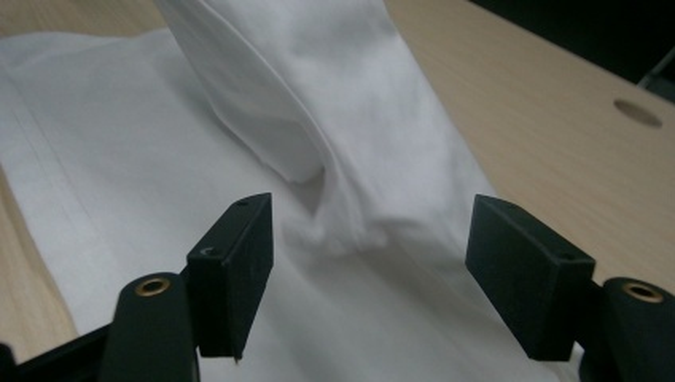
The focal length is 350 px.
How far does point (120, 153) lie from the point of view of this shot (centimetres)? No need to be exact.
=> It's 18 centimetres away.
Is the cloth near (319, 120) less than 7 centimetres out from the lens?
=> No
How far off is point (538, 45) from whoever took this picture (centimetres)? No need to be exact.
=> I'd say 45 centimetres.
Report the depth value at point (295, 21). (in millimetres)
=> 161 millimetres or so.
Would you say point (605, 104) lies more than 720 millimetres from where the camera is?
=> No
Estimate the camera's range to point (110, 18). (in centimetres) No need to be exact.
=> It's about 27 centimetres away.
